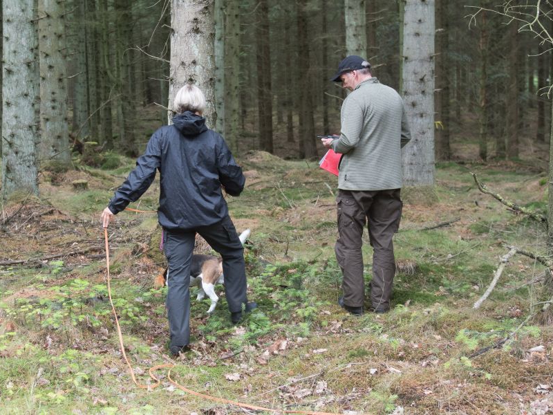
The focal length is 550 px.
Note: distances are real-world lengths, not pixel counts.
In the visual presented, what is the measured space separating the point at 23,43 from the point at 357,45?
6344mm

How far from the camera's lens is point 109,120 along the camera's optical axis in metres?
23.3

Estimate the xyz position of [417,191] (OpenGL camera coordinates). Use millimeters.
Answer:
(2418, 278, -9467)

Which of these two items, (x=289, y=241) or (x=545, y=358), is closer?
(x=545, y=358)

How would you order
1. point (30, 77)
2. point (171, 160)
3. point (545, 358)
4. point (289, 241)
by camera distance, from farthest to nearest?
point (30, 77) → point (289, 241) → point (171, 160) → point (545, 358)

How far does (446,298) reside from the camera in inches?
207

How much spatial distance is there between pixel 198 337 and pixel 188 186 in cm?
131

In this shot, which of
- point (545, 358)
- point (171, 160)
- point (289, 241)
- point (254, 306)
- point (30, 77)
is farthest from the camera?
point (30, 77)

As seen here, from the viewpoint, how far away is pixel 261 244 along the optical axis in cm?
691

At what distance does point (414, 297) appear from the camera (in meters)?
5.25

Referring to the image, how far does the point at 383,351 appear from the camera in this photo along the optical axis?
3999mm

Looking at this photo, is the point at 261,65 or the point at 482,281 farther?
the point at 261,65

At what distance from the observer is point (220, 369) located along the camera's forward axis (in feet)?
13.4

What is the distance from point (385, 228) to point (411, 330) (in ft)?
3.35

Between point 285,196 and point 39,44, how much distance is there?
742 cm

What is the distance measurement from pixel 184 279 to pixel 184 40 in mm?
2562

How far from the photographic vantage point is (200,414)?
132 inches

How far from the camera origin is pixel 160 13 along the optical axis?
2135cm

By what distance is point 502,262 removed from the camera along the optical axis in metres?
3.82

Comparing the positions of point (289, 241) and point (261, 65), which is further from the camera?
point (261, 65)

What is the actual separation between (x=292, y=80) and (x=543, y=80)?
14342mm

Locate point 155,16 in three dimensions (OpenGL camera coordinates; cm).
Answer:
(-513, 806, -2335)

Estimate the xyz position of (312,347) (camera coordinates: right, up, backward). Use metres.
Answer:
(0.28, -1.10, -4.33)
